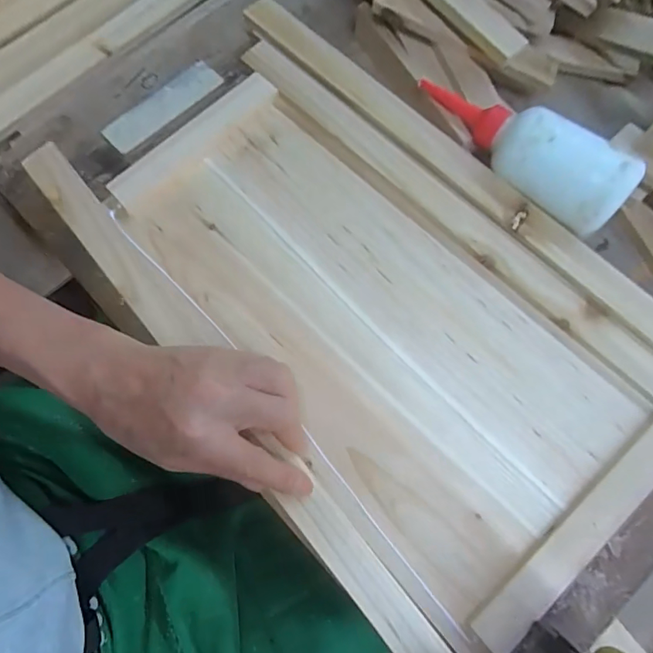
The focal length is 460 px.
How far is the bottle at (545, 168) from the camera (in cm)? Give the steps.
Edge pixels: (418, 82), (627, 201)
Actual size: about 17.7 cm
Size in pixels = sqrt((627 - 418)^2 + (201 - 82)^2) = 241 px
Distance = focal length * actual size / size in pixels = 460 * 17.7 / 241 = 33.8 cm
